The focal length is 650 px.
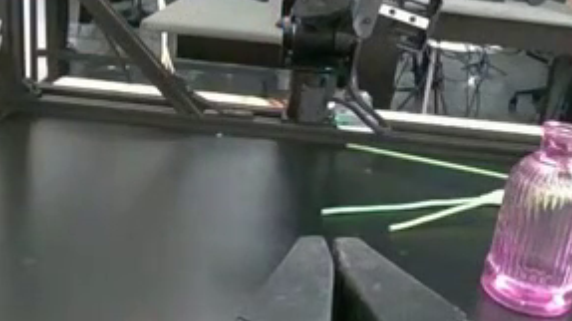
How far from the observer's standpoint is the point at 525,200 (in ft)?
1.45

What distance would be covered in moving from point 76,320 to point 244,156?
12.88 inches

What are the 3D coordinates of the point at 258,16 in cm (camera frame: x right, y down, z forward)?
(-5.2, -26.7, 119.9)

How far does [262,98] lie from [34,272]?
521 millimetres

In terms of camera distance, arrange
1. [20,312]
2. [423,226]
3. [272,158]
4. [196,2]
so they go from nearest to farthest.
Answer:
[20,312] → [423,226] → [272,158] → [196,2]

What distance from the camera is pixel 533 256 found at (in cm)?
44.6

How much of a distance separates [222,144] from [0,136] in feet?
0.77

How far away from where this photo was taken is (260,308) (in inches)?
3.06

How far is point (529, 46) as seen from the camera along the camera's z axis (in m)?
1.06

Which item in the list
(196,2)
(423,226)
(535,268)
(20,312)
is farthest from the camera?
(196,2)

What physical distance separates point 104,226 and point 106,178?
0.10 metres

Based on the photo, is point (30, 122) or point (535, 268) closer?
point (535, 268)

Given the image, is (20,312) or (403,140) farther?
(403,140)

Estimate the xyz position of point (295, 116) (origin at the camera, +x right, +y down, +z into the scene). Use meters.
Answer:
(0.012, -0.053, 0.773)

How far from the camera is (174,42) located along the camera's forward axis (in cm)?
111.6

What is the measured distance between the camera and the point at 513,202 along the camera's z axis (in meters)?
0.45

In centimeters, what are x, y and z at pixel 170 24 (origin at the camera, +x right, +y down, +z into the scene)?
(-19.2, -22.6, 107.4)

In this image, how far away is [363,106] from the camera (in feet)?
2.63

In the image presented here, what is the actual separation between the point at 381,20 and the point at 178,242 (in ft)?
0.90

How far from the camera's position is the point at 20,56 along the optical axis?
74.8 cm

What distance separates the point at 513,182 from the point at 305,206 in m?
0.19

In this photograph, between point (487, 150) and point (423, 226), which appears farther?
point (487, 150)

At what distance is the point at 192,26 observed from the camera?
1.07 metres
